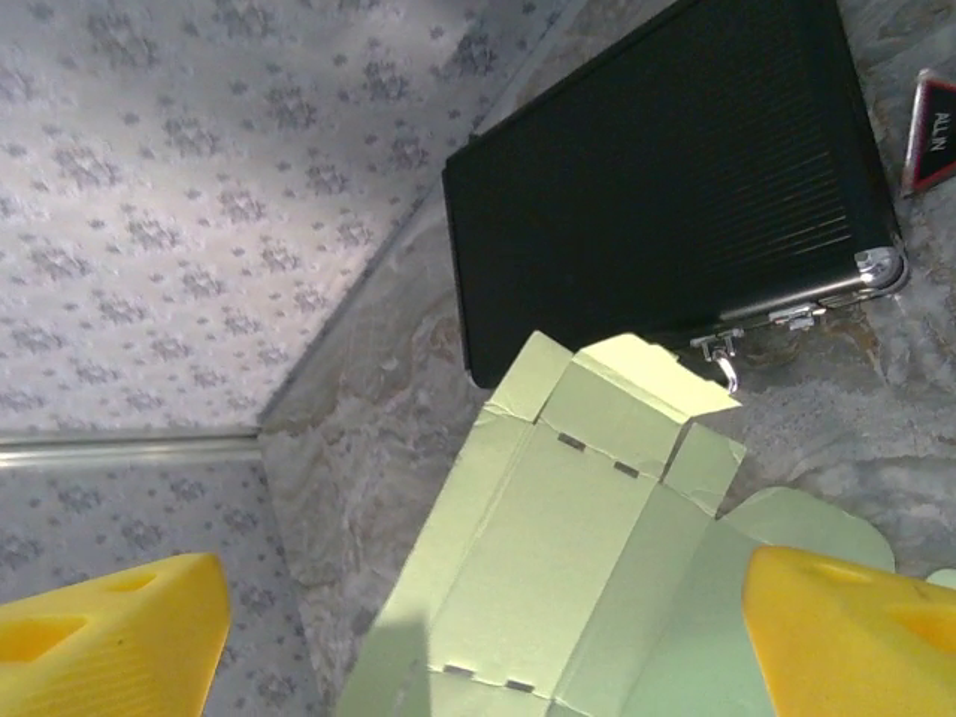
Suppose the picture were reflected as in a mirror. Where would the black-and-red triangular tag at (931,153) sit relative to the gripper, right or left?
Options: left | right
left
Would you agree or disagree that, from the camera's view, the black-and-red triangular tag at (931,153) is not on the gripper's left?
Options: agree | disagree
agree
